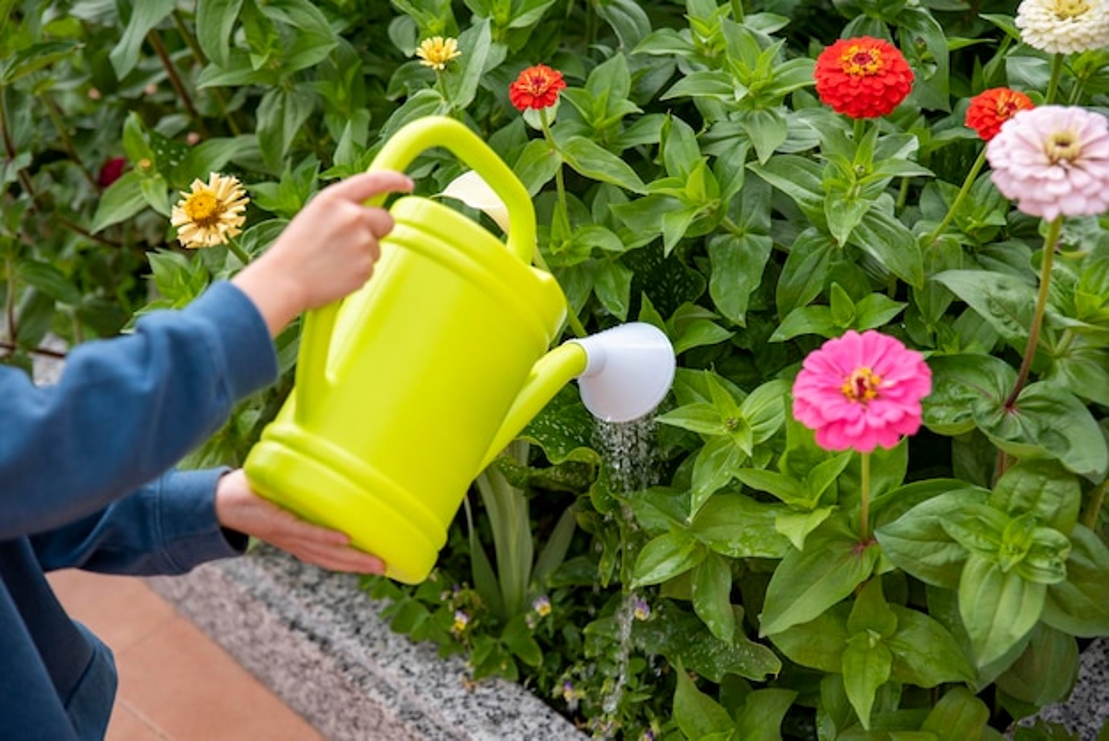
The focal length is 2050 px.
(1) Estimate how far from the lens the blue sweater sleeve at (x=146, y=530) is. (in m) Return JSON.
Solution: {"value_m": 1.353}
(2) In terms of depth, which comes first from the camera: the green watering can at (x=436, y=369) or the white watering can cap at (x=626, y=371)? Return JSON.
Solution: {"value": "green watering can"}
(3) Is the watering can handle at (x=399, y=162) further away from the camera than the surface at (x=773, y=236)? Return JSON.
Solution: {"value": false}
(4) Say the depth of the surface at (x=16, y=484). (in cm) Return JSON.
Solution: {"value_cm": 112.5}
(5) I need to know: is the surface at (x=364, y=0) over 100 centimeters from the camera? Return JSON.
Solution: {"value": true}
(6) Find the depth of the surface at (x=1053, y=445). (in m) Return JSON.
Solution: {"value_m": 1.400}
